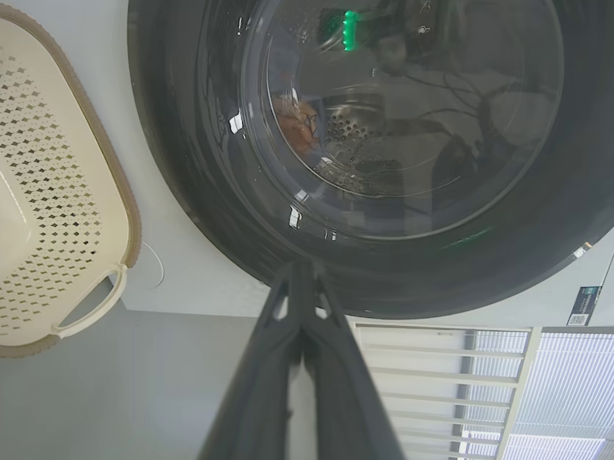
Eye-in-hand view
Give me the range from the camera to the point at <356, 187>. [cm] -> 39.3 cm
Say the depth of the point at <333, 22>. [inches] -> 12.3 in
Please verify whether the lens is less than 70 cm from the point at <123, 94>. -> yes
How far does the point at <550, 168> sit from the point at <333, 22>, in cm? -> 23.9 cm
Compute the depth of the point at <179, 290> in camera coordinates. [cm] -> 54.1 cm
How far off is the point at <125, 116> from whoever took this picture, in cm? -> 39.3 cm
